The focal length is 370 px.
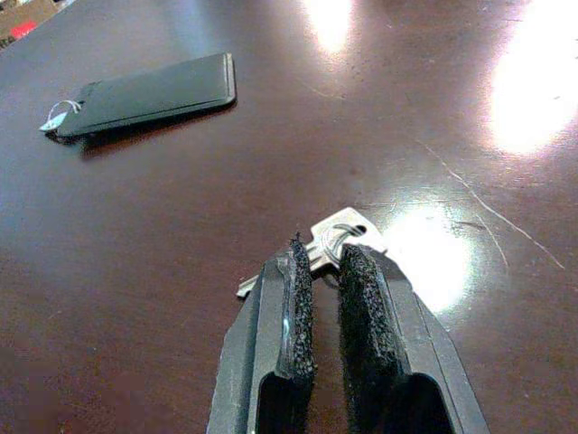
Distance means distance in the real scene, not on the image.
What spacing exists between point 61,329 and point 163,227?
0.177ft

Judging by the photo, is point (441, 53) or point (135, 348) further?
point (441, 53)

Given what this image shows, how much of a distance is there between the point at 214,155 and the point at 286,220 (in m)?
0.063

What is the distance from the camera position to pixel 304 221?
5.66 inches

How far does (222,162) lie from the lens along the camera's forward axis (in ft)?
0.593

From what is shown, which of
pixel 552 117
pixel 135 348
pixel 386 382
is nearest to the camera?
pixel 386 382

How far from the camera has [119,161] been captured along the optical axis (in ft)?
0.667

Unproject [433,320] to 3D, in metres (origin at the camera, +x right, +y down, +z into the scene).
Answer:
(0.030, 0.022, 0.075)

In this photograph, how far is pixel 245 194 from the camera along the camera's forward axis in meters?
0.162

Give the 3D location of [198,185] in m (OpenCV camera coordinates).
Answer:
(-0.043, -0.013, 0.173)

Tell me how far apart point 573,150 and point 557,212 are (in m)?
0.032

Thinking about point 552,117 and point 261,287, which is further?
point 552,117

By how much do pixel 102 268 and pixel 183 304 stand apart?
0.047 metres

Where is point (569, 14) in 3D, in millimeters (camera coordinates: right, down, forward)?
(147, -104, 190)

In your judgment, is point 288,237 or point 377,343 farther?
point 288,237

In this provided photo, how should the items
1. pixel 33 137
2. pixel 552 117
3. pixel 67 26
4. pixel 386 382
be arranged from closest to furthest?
pixel 386 382 → pixel 552 117 → pixel 33 137 → pixel 67 26

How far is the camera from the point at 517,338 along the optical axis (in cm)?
10.1

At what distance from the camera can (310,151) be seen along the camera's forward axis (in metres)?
0.171

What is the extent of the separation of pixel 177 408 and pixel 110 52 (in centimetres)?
30.2

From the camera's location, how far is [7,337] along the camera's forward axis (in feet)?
0.467

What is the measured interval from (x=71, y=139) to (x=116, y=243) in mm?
112

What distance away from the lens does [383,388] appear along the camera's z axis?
2.78 inches

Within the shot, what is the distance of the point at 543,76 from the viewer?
166 mm
